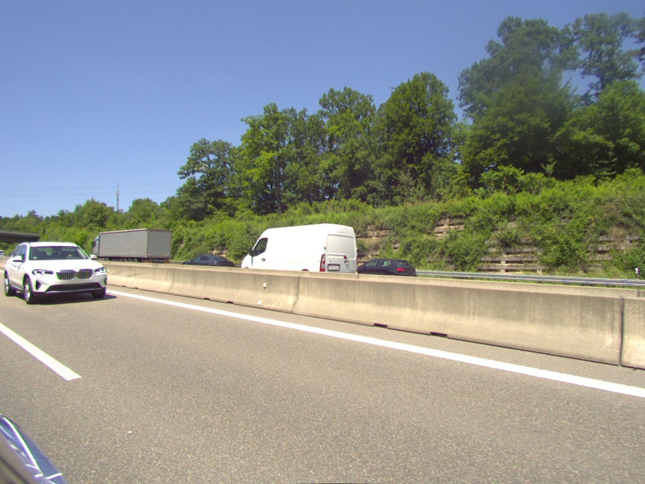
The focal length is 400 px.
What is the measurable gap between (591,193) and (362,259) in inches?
819

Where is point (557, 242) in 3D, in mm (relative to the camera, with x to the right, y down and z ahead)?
(15381, 22, 25683)

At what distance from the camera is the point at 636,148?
122ft

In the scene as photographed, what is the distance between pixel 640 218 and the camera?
898 inches

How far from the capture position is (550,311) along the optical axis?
5.40m

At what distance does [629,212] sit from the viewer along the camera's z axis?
23350 mm

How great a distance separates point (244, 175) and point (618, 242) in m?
63.7

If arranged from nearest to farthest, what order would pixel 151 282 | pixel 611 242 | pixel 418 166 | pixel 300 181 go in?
1. pixel 151 282
2. pixel 611 242
3. pixel 418 166
4. pixel 300 181

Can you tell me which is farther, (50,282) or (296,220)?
(296,220)

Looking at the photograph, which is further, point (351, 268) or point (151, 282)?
point (151, 282)

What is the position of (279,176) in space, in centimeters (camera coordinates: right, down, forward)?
(-762, -1141, 7212)

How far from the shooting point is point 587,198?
25.3 meters

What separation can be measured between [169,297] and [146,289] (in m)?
1.97

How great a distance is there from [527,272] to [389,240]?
1570cm

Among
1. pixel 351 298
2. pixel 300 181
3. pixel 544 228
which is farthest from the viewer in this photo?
pixel 300 181

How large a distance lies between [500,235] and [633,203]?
7.91 m

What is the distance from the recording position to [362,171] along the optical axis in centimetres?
5720

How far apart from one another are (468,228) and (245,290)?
24.2 metres

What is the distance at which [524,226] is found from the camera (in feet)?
90.0

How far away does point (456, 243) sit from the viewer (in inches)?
1176

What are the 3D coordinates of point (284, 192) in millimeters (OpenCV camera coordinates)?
(-6620, -8443, 70759)

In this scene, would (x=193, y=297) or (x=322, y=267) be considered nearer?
(x=193, y=297)

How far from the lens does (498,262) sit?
93.3 ft
